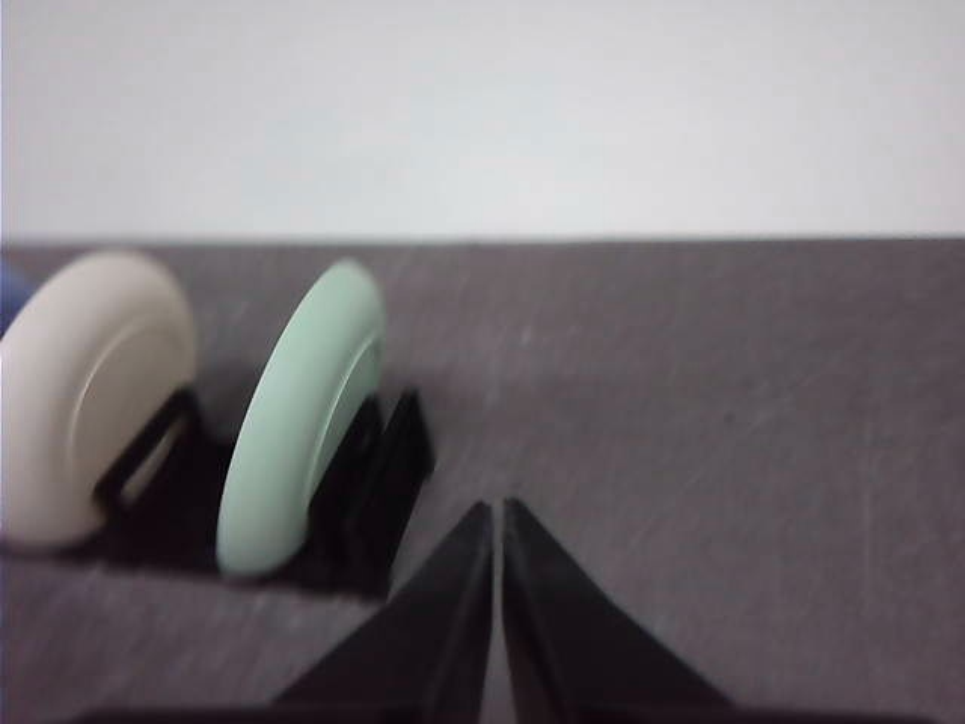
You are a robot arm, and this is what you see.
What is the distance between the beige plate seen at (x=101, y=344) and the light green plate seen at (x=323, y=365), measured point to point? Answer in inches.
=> It's about 6.1 inches.
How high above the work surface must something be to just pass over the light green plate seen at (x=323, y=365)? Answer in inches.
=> It reaches 7.6 inches.
